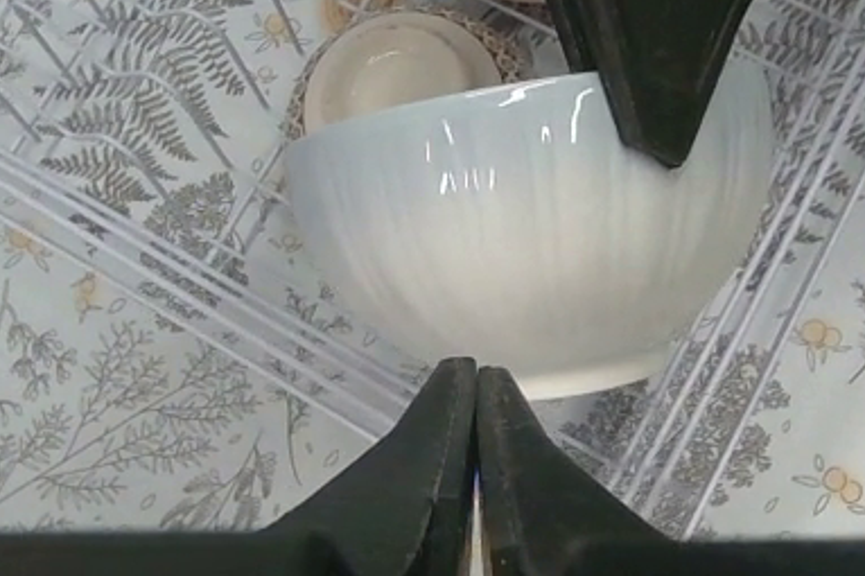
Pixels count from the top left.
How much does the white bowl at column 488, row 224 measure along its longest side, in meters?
0.097
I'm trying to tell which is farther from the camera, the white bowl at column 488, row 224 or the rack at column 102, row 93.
rack
